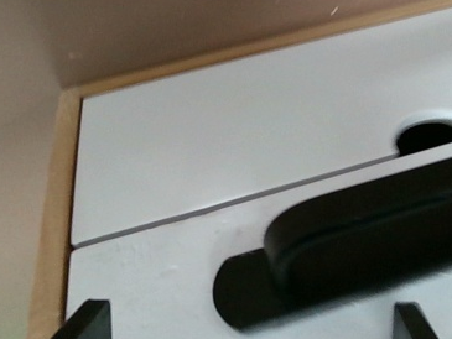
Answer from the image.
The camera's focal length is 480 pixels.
Query: As seen by the hand camera, should the hand move up or down to line up on the handle?
Result: up
Query: The handle sideways from the fingers: how far? No need to be exact.
Result: right by 6 cm
